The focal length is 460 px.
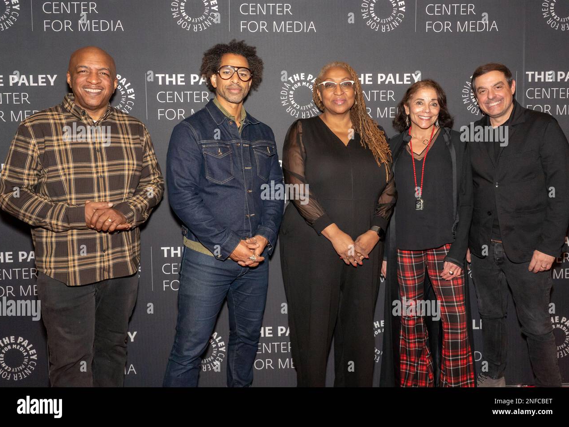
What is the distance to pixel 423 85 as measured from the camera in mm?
2861

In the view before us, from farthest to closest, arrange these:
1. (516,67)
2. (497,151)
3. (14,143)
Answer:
(516,67) → (497,151) → (14,143)

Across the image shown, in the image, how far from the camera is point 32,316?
10.5 ft

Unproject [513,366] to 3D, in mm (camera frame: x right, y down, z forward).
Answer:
(1722, 1148, 3437)

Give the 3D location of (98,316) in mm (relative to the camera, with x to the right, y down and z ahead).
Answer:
(-1048, 581, 2585)

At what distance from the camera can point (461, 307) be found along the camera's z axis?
279 centimetres

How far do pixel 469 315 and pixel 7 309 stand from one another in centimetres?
311

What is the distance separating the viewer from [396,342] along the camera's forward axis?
9.71 feet

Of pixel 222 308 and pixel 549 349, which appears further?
pixel 222 308

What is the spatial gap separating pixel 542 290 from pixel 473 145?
3.21ft

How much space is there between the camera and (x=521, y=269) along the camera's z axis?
279 cm

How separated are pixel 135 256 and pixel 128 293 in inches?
8.2

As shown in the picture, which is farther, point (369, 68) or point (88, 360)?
point (369, 68)

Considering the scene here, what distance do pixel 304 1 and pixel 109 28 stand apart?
4.48ft

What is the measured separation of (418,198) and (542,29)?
1730mm

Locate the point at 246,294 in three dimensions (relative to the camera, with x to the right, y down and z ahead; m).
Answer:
(-0.22, 0.47, 2.65)

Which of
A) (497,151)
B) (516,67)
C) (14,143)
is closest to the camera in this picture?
(14,143)

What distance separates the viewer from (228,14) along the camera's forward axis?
3188 mm

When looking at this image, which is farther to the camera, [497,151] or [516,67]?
[516,67]

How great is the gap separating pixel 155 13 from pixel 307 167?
1.60 meters

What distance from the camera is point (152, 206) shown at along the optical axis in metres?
2.61

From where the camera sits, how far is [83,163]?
2430 millimetres

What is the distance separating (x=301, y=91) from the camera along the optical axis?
10.8ft
